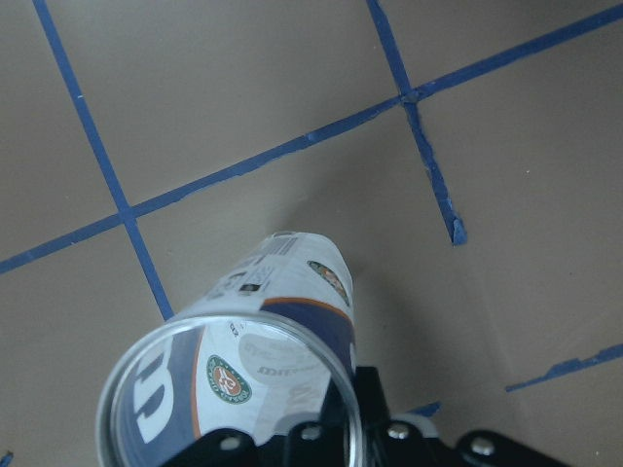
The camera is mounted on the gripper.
So how far away from us is the spot at (494, 141) in this picture?
[a] 33.4 cm
[b] 7.1 cm
[c] 15.4 cm
[d] 3.3 cm

[a]

Tell me the distance from the camera to the spot at (350, 290).
[a] 52.7 cm
[b] 28.9 cm
[c] 15.8 cm
[d] 8.7 cm

[b]

i need the depth for the spot at (503, 118)
[a] 33.2 cm
[b] 73.9 cm
[c] 22.2 cm
[d] 49.5 cm

[a]

